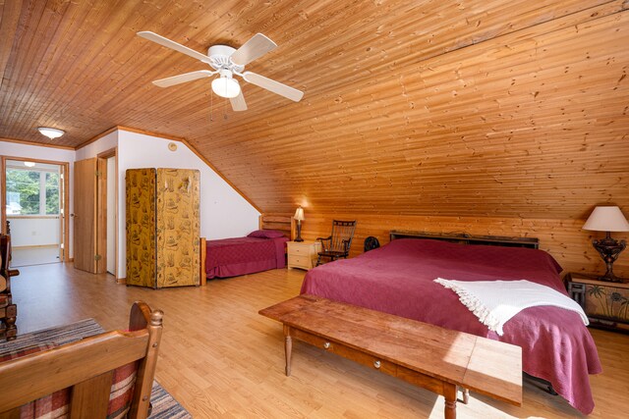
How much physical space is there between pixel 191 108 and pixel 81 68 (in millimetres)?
1145

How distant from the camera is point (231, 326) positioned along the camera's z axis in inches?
112

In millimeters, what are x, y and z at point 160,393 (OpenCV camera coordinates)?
(-995, 1196, 1841)

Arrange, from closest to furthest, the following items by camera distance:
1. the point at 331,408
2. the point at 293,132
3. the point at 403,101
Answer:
the point at 331,408 → the point at 403,101 → the point at 293,132

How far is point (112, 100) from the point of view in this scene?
3375 millimetres

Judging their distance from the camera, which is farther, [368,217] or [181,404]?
[368,217]

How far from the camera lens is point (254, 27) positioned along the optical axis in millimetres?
2006

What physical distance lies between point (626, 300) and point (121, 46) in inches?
196

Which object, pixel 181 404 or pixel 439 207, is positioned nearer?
pixel 181 404

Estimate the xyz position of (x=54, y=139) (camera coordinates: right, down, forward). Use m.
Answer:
(-4.82, -1.29, 5.28)

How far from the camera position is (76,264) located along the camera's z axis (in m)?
5.45

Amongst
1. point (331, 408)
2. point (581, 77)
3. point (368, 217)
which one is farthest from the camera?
point (368, 217)

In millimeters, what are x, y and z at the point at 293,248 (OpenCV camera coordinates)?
(-396, 736, 5328)

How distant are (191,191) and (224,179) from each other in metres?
1.58

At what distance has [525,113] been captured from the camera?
2479mm

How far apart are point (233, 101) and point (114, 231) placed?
379cm

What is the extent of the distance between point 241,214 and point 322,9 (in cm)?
490

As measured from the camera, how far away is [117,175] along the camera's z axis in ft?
14.4

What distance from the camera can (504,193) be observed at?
3.36 m

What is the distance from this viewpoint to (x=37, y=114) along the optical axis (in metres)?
3.84

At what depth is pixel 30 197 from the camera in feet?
25.6

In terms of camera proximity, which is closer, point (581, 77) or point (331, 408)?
point (331, 408)

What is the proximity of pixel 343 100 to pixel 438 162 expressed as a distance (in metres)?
1.31
